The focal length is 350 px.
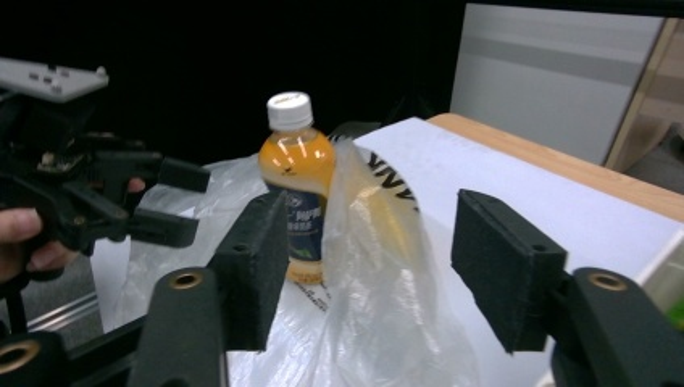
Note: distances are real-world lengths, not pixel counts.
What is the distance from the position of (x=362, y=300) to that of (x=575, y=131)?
4.857 ft

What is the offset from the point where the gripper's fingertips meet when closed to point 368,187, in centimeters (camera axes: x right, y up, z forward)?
(0.8, 1.2, 9.8)

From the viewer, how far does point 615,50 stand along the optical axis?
1.124m

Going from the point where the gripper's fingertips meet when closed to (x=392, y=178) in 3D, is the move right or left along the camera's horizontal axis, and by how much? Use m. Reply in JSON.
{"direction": "right", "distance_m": 0.027}

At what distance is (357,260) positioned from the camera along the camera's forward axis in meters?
0.172

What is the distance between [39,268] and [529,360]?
35.5 centimetres

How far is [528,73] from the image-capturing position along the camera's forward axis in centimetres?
135.8

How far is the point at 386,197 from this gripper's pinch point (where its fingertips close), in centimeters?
9.6

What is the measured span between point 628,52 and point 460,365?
1.360 meters

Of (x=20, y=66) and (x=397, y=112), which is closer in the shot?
(x=20, y=66)

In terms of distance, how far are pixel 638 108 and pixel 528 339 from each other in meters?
1.463

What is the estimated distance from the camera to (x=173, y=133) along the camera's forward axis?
115.7 cm

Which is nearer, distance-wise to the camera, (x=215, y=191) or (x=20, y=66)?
(x=20, y=66)

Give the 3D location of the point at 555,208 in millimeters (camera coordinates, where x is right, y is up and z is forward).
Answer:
(235, -16, 380)

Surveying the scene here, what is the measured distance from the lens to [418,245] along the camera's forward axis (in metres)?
0.178

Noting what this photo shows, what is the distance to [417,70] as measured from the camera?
1452 mm

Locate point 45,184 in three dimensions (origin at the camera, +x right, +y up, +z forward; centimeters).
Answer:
(-18.3, 0.6, 21.6)

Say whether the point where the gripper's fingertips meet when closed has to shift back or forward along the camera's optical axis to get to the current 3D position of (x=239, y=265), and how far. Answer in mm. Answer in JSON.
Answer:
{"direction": "back", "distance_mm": 43}

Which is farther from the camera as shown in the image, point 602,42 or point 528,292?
point 602,42

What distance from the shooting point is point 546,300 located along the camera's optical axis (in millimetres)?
72

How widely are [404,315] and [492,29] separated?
1.553 meters

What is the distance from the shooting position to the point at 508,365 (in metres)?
0.245

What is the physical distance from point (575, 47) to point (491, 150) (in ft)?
3.411

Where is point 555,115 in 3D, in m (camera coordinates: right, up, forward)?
(0.832, 0.306, 1.343)

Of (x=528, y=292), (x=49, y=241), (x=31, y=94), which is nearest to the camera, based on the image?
(x=528, y=292)

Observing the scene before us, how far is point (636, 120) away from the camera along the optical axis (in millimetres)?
1185

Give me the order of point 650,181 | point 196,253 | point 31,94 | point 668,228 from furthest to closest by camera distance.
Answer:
1. point 650,181
2. point 668,228
3. point 196,253
4. point 31,94
